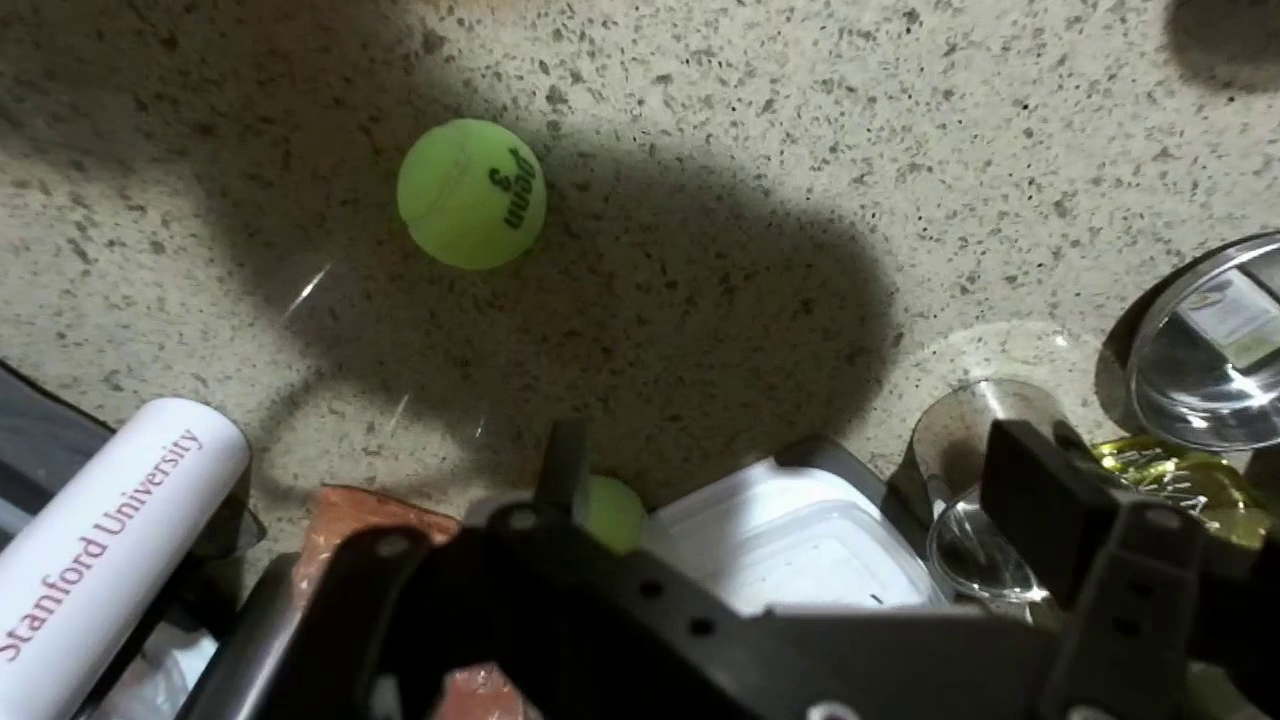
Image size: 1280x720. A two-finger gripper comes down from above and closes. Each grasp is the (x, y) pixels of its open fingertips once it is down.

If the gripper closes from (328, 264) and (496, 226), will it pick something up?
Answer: No

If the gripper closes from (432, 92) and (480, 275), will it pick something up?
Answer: Yes

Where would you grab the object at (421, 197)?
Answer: [[392, 132], [558, 240]]

